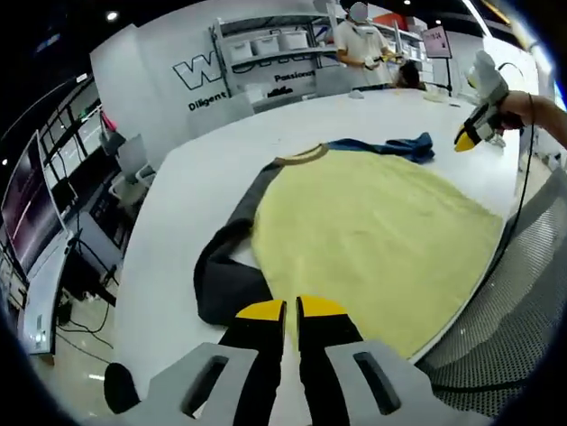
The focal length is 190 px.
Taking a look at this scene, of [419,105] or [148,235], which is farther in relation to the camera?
[419,105]

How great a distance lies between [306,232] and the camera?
0.25 metres

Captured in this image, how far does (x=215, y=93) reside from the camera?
6.940ft

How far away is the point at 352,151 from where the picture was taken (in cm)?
39.9

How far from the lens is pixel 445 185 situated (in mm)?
243

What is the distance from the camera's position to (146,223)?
1.278 feet

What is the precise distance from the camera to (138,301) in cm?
21.9

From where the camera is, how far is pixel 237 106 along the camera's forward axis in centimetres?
110.0

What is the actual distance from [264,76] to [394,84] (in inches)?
71.22

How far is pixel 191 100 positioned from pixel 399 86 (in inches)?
97.92

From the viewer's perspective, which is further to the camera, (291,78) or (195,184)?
(291,78)

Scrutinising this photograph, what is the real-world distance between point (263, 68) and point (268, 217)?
281.5 cm

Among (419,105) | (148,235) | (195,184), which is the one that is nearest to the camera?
(148,235)

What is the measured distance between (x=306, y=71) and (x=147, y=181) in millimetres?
2709

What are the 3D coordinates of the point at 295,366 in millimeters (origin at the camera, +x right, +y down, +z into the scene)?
(10, 141, 134)

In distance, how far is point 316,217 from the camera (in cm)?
26.8

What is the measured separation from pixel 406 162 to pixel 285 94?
2.06 m

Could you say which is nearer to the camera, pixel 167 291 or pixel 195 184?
pixel 167 291

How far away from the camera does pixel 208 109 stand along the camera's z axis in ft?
3.40

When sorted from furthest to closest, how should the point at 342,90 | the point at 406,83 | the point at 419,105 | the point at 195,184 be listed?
the point at 342,90
the point at 406,83
the point at 419,105
the point at 195,184

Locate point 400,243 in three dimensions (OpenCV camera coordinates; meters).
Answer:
(0.144, 0.037, 0.201)

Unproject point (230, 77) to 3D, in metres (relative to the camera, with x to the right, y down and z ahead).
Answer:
(-0.575, -1.446, 1.612)

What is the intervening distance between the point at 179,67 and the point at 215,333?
9.315ft
